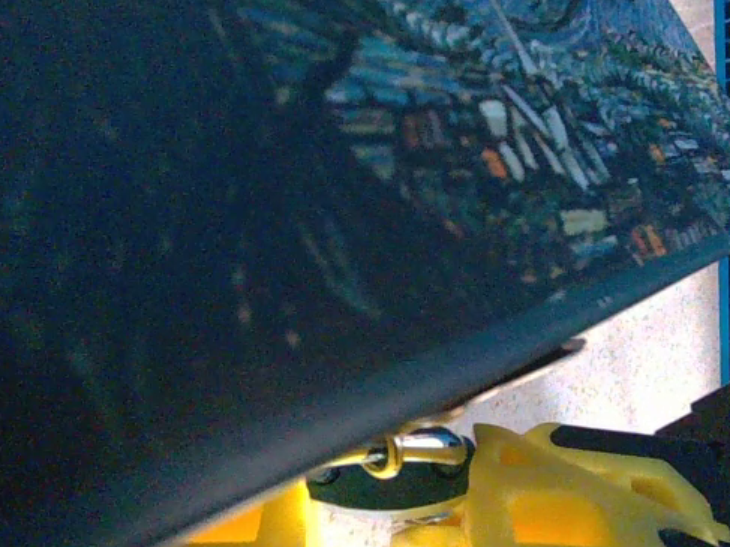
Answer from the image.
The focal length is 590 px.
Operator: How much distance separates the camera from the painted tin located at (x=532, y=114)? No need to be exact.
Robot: 7 cm
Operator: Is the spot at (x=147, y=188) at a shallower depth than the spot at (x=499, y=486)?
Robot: yes
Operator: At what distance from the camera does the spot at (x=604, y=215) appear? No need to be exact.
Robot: 7 cm
